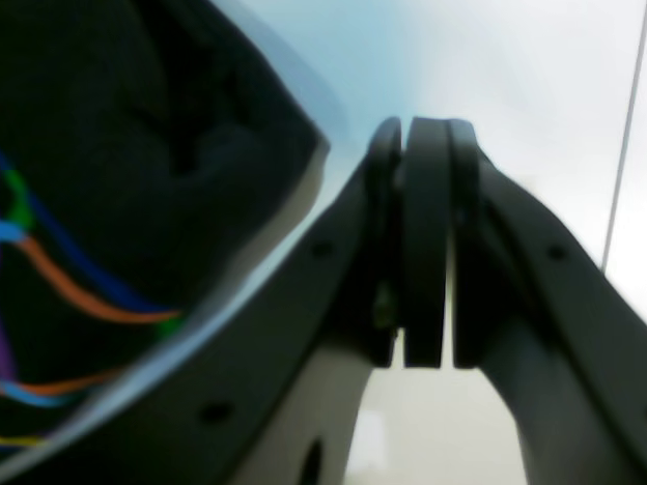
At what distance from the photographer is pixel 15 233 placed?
8.84 inches

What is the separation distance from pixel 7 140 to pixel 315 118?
108 mm

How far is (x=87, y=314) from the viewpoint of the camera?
0.22 m

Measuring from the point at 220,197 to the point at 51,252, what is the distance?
2.67 inches

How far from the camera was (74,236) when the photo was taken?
0.22 metres

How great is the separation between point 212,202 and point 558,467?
148 millimetres

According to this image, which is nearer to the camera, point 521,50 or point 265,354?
point 265,354

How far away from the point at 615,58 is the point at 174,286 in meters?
0.16

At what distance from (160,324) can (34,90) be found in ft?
0.29

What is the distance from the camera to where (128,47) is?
0.635 ft

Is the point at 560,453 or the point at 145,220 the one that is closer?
the point at 560,453

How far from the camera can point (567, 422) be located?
2.55 inches

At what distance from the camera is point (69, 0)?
0.19 metres

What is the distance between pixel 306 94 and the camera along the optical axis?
0.601 feet

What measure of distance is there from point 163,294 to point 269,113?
7.5 centimetres

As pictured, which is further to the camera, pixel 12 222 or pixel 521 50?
pixel 12 222

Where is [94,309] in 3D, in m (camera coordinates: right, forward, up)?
(-0.078, 0.221, -0.023)

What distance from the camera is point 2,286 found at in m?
0.23

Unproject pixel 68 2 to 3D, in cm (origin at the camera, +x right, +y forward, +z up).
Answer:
(-7.8, 19.4, 7.6)

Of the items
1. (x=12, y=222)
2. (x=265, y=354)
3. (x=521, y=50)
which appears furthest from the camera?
(x=12, y=222)

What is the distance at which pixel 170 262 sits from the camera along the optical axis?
0.21 m

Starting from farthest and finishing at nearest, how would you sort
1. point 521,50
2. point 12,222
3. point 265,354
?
point 12,222 → point 521,50 → point 265,354

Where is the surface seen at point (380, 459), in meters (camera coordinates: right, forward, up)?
(0.022, 0.218, -0.081)
